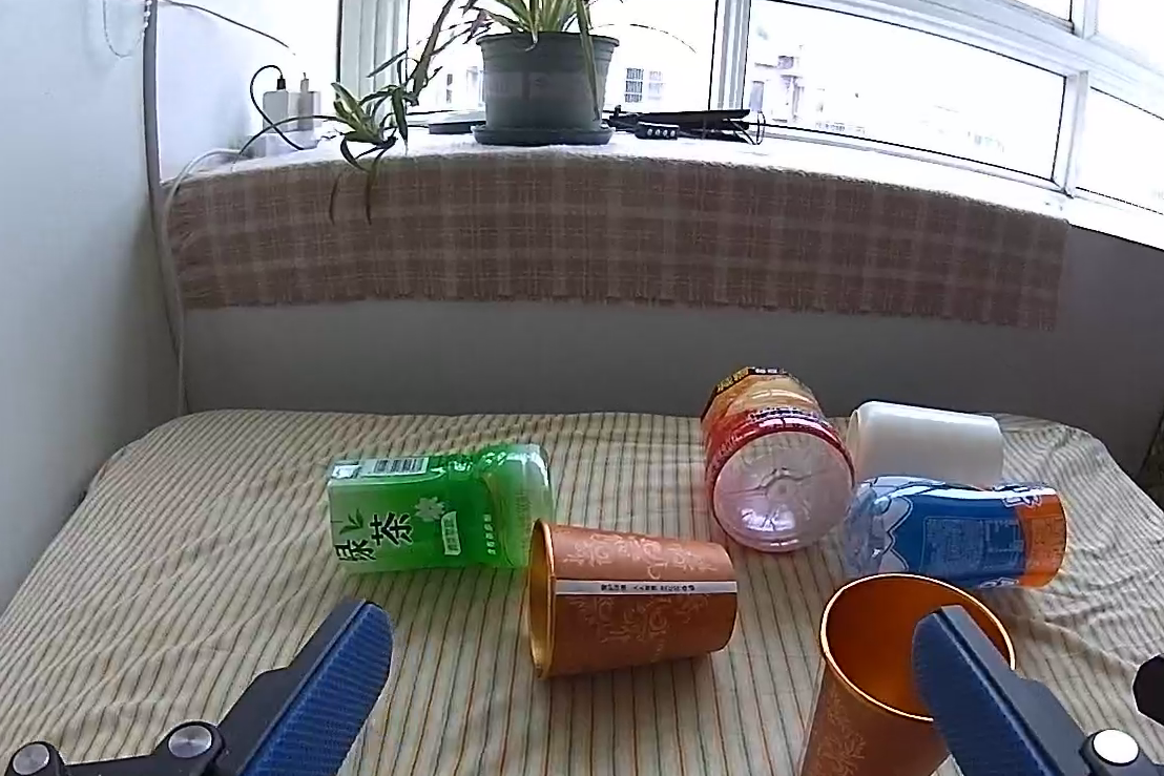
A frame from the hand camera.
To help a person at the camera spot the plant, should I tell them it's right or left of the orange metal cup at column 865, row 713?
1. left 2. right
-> 1
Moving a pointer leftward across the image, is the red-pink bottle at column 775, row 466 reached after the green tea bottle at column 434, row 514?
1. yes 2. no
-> 2
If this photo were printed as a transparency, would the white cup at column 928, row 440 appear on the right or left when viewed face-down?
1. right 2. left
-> 2
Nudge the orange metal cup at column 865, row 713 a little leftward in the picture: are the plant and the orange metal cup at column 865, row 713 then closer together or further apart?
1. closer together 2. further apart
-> 1
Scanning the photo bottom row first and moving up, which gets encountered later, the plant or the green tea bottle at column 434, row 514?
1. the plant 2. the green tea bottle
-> 1
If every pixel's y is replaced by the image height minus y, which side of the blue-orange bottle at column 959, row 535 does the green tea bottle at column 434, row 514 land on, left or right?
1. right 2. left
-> 2
